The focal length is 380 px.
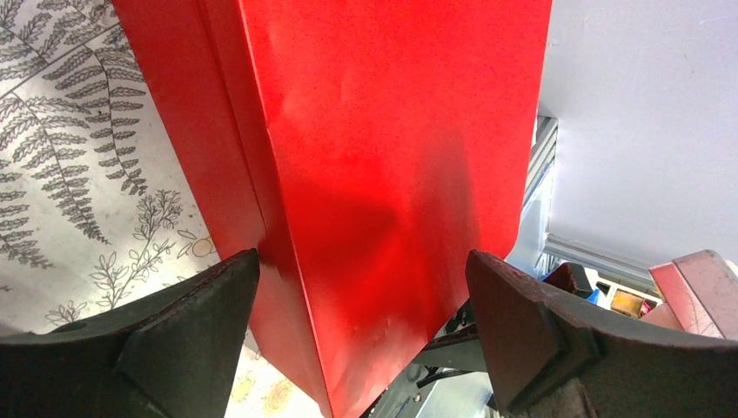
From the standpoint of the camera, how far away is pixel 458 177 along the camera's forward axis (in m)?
0.184

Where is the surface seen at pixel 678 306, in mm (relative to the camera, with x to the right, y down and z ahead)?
(112, 34, 135)

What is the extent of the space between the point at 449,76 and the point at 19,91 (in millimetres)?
144

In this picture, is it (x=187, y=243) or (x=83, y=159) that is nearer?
(x=83, y=159)

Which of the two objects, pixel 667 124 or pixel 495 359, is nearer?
pixel 495 359

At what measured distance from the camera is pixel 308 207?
4.69 inches

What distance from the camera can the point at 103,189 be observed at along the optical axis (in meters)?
0.136

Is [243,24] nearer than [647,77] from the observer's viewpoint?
Yes

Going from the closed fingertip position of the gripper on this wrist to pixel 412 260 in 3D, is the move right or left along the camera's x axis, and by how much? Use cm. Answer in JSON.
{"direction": "right", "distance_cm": 2.2}

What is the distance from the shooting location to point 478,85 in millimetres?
170

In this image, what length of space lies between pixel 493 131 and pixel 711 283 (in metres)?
0.110

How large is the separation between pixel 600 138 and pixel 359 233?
0.563 meters

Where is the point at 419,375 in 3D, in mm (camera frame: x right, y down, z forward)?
(56, 186, 428)

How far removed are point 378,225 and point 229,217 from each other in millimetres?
59

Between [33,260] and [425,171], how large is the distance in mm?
146

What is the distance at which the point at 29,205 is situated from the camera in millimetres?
121

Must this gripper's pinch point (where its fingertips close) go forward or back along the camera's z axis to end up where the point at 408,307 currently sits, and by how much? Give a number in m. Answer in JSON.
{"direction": "forward", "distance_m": 0.043}

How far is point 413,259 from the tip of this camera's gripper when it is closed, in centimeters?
3.8

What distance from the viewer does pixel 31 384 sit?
5.2 cm

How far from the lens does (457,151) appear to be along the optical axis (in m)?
0.175

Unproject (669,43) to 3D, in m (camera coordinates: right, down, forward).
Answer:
(0.347, -0.196, 0.430)

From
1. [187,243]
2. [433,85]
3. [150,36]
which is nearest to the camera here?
[150,36]

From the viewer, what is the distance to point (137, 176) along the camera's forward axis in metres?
0.143

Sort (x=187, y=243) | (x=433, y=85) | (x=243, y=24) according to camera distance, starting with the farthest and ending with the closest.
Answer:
(x=187, y=243) → (x=433, y=85) → (x=243, y=24)

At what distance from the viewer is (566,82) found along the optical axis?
1.743ft

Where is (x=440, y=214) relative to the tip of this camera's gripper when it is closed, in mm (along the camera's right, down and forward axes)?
(36, -18, 34)

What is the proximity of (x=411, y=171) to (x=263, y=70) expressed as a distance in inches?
3.03
